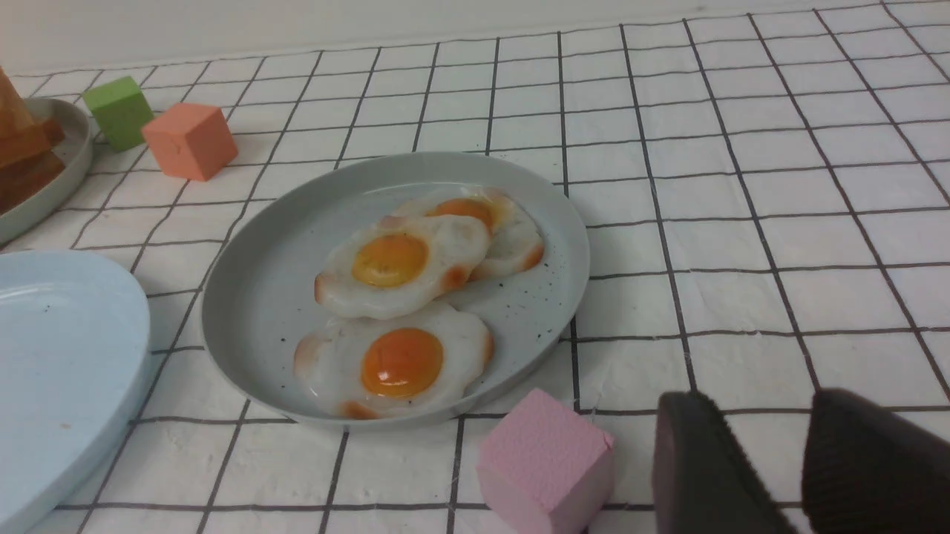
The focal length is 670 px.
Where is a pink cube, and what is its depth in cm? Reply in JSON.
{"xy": [546, 460], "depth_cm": 22.2}
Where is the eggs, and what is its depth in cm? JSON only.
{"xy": [394, 263], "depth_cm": 32.5}
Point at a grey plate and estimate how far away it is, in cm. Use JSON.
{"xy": [253, 296], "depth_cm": 34.3}
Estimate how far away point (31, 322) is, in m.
0.349
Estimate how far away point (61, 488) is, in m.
0.260
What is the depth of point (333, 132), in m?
0.462
